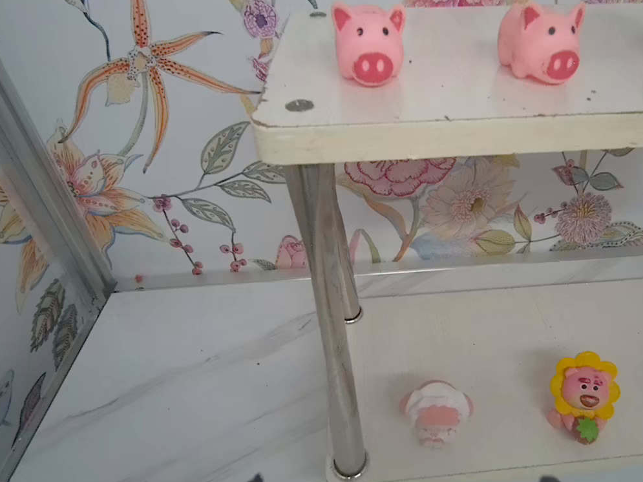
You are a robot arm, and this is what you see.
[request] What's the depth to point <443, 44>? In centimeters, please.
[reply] roughly 24.3 cm
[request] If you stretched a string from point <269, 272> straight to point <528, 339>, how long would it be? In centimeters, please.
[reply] roughly 39.5 cm
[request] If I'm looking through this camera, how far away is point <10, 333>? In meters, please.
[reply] roughly 0.569 m
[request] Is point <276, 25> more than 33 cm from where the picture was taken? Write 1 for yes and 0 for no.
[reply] 1
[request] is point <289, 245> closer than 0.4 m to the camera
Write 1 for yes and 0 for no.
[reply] 0
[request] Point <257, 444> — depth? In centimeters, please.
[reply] roughly 45.5 cm
